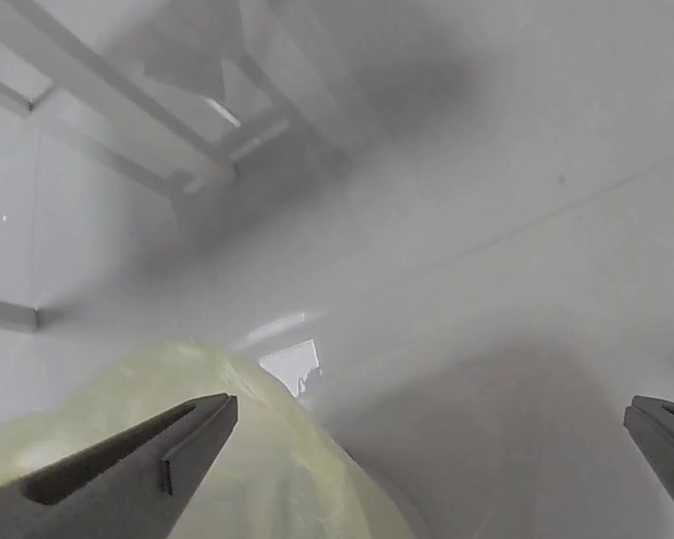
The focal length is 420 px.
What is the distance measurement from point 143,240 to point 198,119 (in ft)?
0.46

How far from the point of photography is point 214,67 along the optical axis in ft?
1.49

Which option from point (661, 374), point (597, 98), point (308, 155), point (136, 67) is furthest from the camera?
point (136, 67)

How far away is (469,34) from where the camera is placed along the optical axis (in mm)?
340

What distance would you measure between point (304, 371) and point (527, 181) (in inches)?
9.13

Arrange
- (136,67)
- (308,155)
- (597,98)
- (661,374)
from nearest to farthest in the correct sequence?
(661,374) < (597,98) < (308,155) < (136,67)

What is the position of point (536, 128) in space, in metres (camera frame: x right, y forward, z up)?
(0.159, 0.303, 0.112)

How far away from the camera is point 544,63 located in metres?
0.31

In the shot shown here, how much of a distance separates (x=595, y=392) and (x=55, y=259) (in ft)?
1.93

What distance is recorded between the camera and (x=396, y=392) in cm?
31.4

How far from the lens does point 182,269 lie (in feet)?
1.35

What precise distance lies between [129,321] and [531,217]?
392 mm

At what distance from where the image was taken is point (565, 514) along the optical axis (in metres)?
0.25

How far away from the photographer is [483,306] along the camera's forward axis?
0.30 metres

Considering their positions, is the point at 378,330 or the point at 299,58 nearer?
the point at 378,330

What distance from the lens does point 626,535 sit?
0.23 m

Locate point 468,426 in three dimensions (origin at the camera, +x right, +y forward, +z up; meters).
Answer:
(0.089, 0.289, -0.114)

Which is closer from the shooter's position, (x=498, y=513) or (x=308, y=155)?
(x=498, y=513)

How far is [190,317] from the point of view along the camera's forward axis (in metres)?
0.40

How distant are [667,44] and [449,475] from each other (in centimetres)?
40.3

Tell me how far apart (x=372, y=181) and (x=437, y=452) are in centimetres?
21.7

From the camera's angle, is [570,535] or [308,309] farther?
[308,309]

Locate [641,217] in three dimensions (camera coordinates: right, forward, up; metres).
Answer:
(0.223, 0.260, 0.032)
